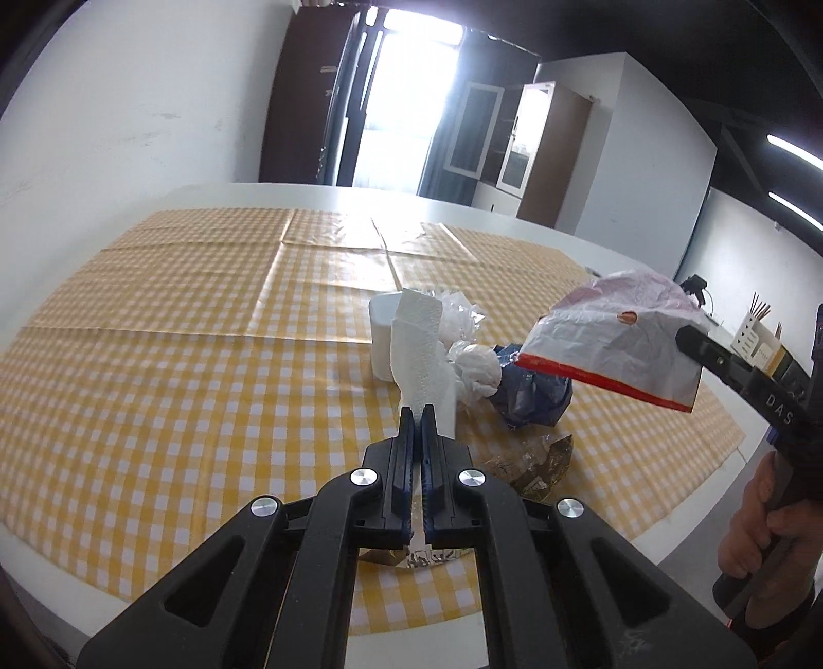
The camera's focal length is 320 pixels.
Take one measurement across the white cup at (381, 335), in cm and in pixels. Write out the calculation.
Real span ≈ 7.9 cm
Edges: (377, 378), (385, 293)
Apparent span = √((385 − 377)² + (378 − 293)²) = 85 px
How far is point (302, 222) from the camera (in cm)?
60.9
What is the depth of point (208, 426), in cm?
19.9
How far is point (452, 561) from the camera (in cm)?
16.6
